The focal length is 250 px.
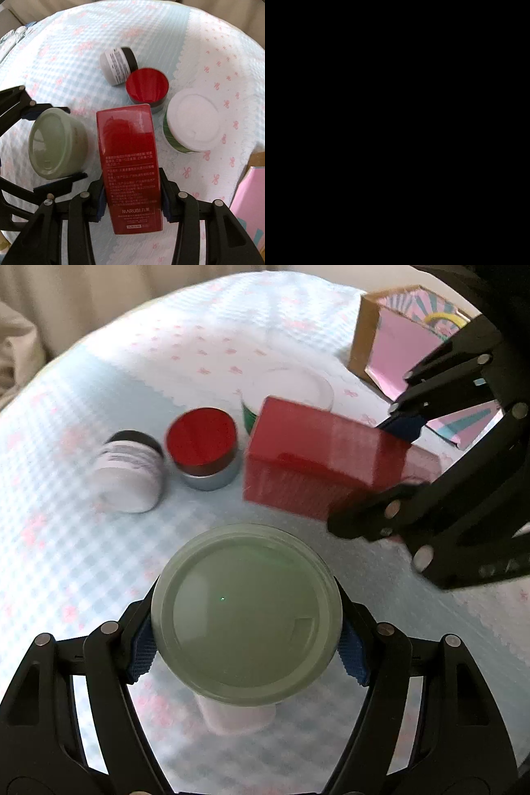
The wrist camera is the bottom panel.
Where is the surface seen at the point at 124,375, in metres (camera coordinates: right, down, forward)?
(-0.176, -0.195, 0.238)

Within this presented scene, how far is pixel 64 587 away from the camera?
0.151 metres

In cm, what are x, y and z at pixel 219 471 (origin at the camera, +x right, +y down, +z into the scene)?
(-3.1, -4.0, 16.7)

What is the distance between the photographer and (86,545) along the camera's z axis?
6.48 inches

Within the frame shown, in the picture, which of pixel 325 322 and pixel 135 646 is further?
pixel 325 322

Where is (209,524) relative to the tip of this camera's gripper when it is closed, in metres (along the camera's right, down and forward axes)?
(-0.030, -0.032, 0.042)

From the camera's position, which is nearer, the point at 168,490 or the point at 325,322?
the point at 168,490

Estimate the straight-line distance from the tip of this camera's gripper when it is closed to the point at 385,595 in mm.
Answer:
96

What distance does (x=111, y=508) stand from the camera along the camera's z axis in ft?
0.578

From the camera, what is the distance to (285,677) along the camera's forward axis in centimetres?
7.8

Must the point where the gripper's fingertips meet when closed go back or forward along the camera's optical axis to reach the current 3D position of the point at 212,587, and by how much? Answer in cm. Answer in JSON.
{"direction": "back", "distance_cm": 4.6}

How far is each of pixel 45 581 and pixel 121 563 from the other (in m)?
0.085

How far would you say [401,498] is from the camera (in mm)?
85

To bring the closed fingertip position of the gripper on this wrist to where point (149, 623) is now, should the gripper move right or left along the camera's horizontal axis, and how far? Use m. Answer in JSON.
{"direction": "left", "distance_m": 0.034}

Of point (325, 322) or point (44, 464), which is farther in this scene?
point (325, 322)

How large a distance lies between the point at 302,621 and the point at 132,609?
0.212 feet

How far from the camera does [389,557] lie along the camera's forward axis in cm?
16.5

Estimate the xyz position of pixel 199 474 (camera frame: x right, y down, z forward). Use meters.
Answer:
(-0.044, -0.037, 0.164)

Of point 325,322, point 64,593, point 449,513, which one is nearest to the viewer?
point 449,513

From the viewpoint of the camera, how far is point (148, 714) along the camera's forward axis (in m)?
0.124

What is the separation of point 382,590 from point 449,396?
0.418 feet

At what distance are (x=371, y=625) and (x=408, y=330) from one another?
23.7 centimetres

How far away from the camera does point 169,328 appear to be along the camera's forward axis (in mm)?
279

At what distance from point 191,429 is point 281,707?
0.197 metres

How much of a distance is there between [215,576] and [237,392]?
0.203 metres

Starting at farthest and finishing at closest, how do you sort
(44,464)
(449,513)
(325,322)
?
(325,322) → (44,464) → (449,513)

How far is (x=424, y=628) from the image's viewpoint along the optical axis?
145 mm
